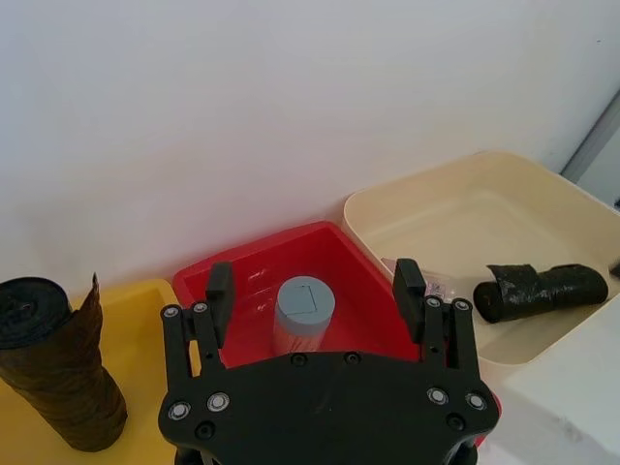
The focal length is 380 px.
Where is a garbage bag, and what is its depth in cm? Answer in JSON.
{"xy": [541, 291], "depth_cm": 44.9}
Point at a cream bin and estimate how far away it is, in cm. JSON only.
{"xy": [455, 209], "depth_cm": 60.9}
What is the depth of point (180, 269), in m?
0.382
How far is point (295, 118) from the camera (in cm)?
34.7
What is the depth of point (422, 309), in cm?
15.1
